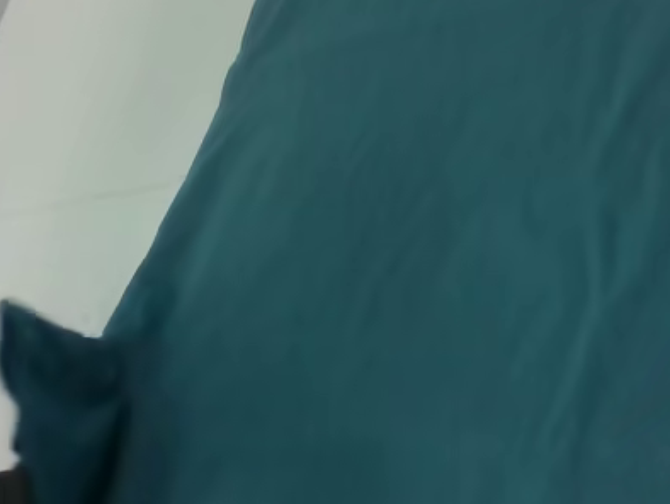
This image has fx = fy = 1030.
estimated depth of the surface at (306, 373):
44.3 centimetres.
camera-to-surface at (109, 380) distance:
52.4 centimetres.
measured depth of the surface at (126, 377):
52.3 centimetres.
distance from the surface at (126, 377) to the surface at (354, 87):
18.7 centimetres.
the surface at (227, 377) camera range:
47.6 centimetres.
